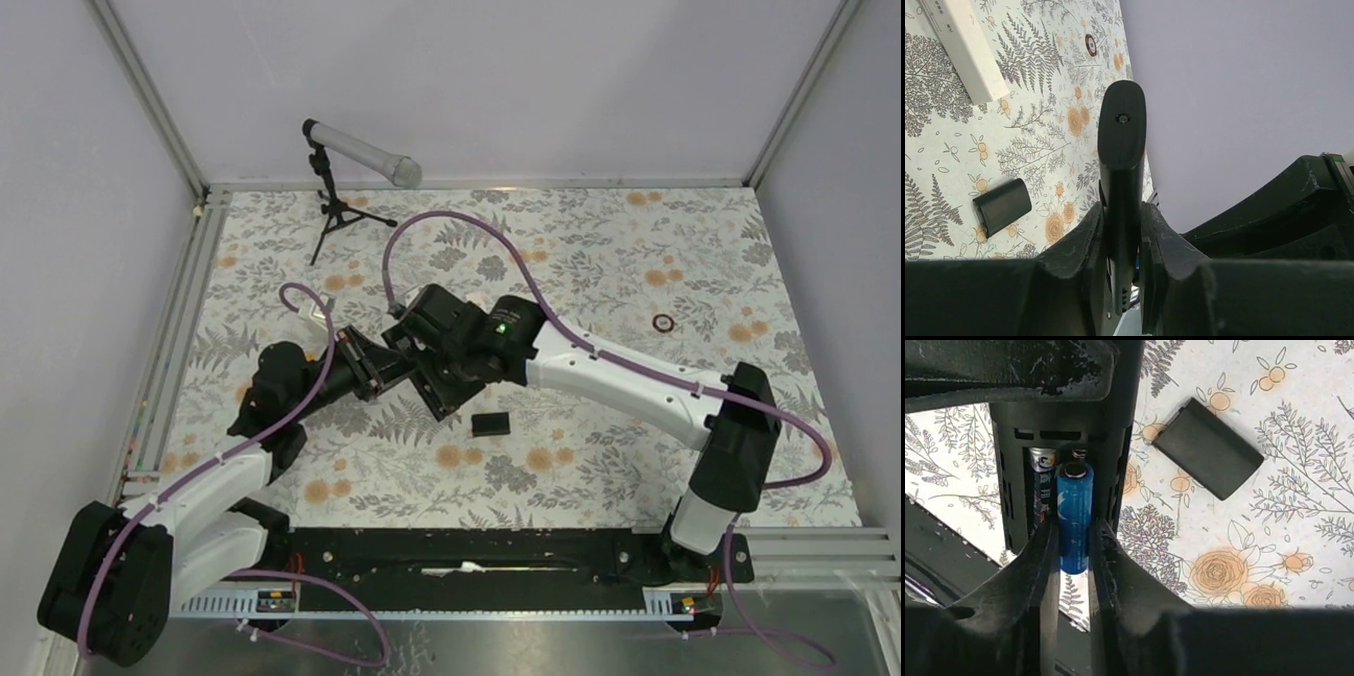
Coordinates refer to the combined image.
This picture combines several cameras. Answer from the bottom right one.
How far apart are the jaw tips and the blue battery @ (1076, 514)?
Roughly 1.9 cm
